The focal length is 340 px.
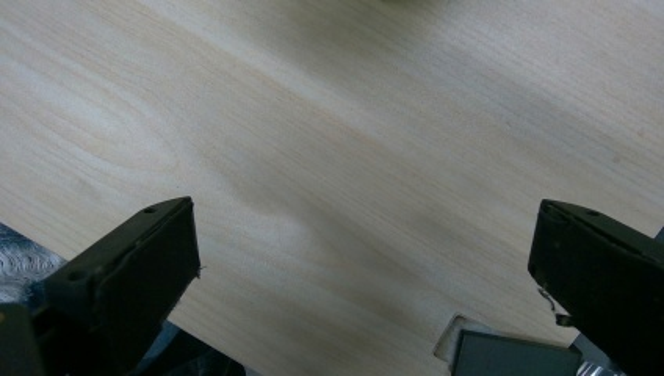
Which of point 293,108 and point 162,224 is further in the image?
point 293,108

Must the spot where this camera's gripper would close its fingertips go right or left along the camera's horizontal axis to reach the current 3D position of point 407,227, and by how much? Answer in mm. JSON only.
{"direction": "right", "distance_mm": 20}

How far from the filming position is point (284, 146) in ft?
0.423

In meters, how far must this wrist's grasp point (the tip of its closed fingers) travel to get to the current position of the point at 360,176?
0.019

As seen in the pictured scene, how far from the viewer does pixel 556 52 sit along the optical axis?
0.380 ft

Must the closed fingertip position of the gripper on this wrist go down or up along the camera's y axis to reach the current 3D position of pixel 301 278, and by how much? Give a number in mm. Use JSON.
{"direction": "down", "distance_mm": 30}

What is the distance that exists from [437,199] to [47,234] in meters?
0.162

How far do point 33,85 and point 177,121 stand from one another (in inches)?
2.39

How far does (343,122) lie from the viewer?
126mm

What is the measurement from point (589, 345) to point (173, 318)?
0.167 meters

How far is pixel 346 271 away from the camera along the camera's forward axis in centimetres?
13.4

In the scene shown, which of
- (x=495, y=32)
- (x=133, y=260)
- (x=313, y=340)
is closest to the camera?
(x=133, y=260)

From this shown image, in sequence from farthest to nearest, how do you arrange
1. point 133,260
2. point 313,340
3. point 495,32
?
point 313,340, point 495,32, point 133,260

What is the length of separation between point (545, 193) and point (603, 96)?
0.124 feet

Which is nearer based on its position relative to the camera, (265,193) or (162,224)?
(162,224)

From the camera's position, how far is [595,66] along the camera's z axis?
115mm

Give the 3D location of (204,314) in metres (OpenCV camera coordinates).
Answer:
(-0.053, 0.053, 0.142)

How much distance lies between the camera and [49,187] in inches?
5.54

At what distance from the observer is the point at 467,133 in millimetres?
122

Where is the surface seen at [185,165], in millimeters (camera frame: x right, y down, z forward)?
(-57, -9, 134)

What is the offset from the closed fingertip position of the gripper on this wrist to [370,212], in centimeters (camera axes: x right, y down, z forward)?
(0.6, 0.3, 1.7)

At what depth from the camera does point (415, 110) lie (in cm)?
12.3

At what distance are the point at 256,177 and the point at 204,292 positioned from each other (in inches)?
2.11

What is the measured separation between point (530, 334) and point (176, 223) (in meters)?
0.133

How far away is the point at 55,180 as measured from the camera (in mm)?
140

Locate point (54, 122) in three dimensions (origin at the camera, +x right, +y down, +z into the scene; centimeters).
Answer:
(-11.2, -2.6, 13.6)

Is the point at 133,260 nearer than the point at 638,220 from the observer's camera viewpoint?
Yes
